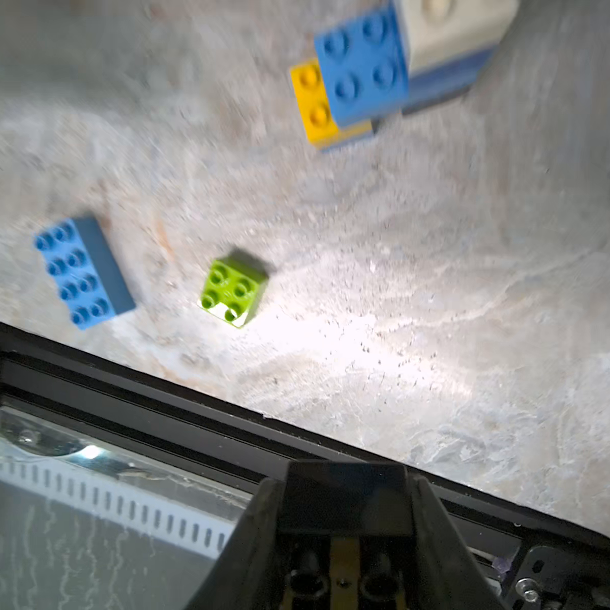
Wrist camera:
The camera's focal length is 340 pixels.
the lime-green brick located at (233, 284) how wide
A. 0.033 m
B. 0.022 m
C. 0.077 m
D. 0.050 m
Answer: A
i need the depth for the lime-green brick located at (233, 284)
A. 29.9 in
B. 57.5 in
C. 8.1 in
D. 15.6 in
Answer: C
